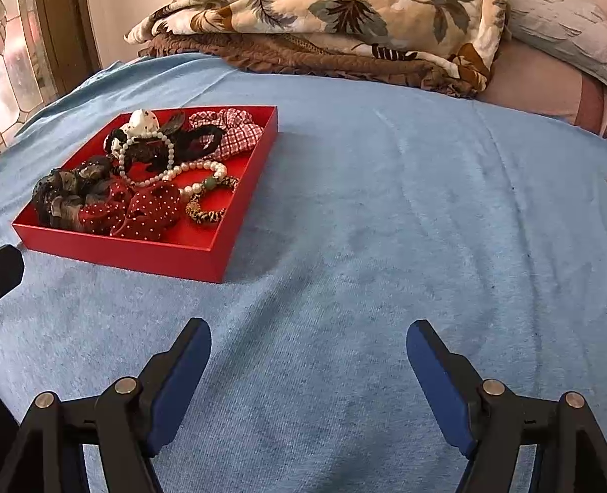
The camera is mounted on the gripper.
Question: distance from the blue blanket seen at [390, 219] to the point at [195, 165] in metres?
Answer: 0.205 metres.

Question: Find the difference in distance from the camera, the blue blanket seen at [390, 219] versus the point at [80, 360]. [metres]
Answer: 0.096 metres.

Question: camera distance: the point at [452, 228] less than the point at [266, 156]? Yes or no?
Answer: Yes.

